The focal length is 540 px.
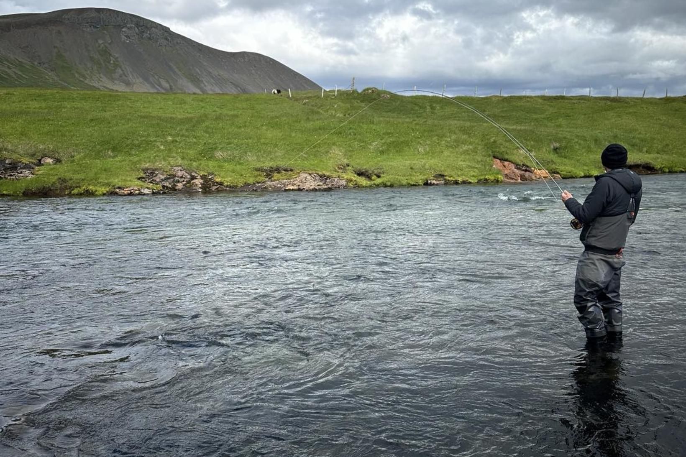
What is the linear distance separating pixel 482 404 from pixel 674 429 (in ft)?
7.64

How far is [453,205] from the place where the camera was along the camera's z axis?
31734mm

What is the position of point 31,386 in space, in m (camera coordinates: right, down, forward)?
(-4.71, 2.40, 8.16)

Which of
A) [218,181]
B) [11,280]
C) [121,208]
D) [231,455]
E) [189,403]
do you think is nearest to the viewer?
[231,455]

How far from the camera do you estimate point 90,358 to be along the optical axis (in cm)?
930

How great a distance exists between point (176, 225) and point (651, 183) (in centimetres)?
3723

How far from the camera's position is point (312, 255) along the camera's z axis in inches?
712

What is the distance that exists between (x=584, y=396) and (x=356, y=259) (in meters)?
10.3

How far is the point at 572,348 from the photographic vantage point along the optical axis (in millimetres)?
9500

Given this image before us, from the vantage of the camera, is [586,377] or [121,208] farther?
[121,208]

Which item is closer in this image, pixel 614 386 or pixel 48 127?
pixel 614 386

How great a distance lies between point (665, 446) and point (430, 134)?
54.8 m

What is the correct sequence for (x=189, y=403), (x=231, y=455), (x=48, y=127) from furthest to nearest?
(x=48, y=127)
(x=189, y=403)
(x=231, y=455)

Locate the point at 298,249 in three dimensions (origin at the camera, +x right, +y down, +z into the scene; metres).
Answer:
(-1.60, 0.76, 19.16)

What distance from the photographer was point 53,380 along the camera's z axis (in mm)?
8422

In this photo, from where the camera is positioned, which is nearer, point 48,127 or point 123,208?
point 123,208

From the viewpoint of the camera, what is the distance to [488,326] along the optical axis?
1072cm

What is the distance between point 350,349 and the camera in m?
9.70

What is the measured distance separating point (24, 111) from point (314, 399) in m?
61.9

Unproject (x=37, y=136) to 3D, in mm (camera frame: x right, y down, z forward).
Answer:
(-27713, -8358, 48938)

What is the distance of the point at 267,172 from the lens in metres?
45.8

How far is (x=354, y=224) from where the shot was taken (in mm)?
24875

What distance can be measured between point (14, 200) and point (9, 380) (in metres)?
31.7
